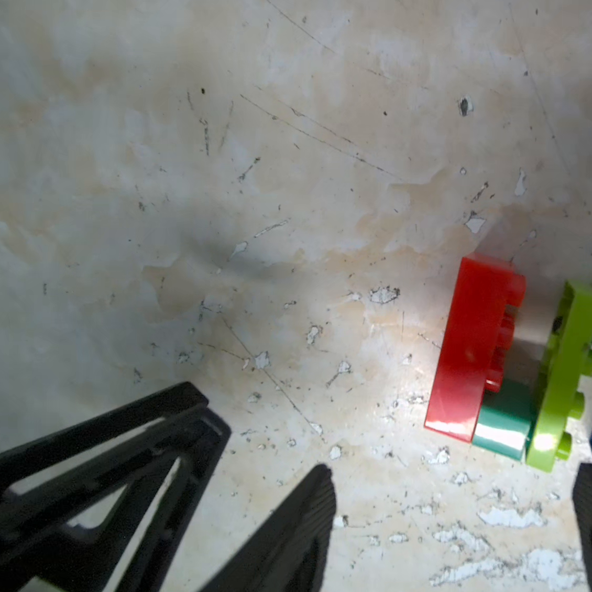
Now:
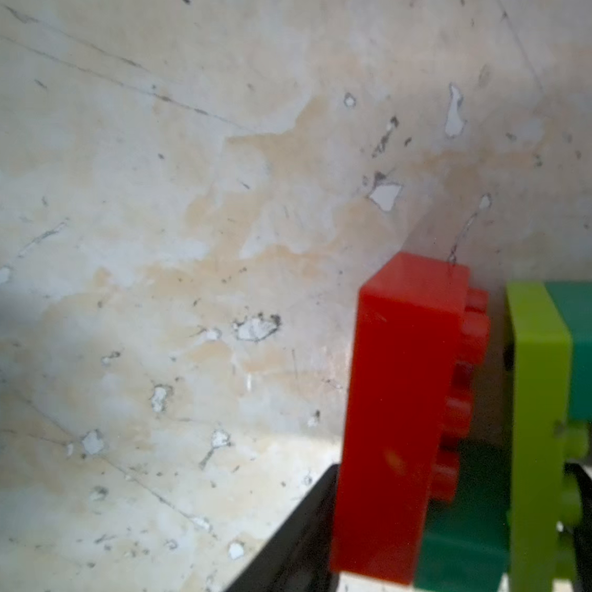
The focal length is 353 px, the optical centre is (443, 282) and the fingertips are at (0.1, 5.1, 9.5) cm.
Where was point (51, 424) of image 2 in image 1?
[239, 344]
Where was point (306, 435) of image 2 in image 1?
[400, 371]
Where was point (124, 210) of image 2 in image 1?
[323, 217]
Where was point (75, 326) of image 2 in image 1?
[273, 282]
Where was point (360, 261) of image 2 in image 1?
[454, 261]
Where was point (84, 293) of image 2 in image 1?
[286, 262]
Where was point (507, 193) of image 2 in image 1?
[546, 230]
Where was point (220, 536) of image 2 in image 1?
[327, 440]
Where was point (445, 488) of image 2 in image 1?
[494, 384]
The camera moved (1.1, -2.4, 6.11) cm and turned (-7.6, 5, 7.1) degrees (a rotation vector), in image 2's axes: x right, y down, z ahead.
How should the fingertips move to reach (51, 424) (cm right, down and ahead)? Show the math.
In image 1: (239, 344)
Lens distortion: small
Corrected for the turn = (239, 344) rotated by (7.6, -5, -7.1) degrees = (207, 326)
Parallax in x = 207 - 51 = 156 px
Pixels from centre = 207 - 443 = -236 px
Depth = (focal length * move right - pixels from centre * move ahead) / parallax = (353 * 1.1 - (-236) * 6.11) / 156 = (388.3 - (-1441.96)) / 156 = 1830.26 / 156 = 11.7 cm
Right of the camera ≈ -13.1 cm
Down from the camera ≈ 4.4 cm
From the fingertips = (right, down, depth) - fingertips = (-13.1, 4.4, 11.7) - (0.1, 5.1, 9.5) = (-13.2, -0.7, 2.2) cm
If I closed now, would that point be between the fingertips? no
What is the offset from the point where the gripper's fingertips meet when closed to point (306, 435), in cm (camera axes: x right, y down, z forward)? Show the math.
In image 1: (400, 371)
Lens distortion: small
Corrected for the turn = (400, 371) rotated by (7.6, -5, -7.1) degrees = (378, 330)
Parallax in y = 330 - 435 = -105 px
Pixels from centre = 330 - 282 = 48 px
Depth = (focal length * move down - pixels from centre * move ahead) / parallax = (353 * (-2.4) - 48 * 6.11) / (-105) = (-847.2 - 293.28) / (-105) = -1140.48 / (-105) = 10.9 cm
Right of the camera ≈ -4.3 cm
Down from the camera ≈ 4.4 cm
From the fingertips = (right, down, depth) - fingertips = (-4.3, 4.4, 10.9) - (0.1, 5.1, 9.5) = (-4.4, -0.7, 1.4) cm
If I closed now, would that point be between the fingertips? maybe
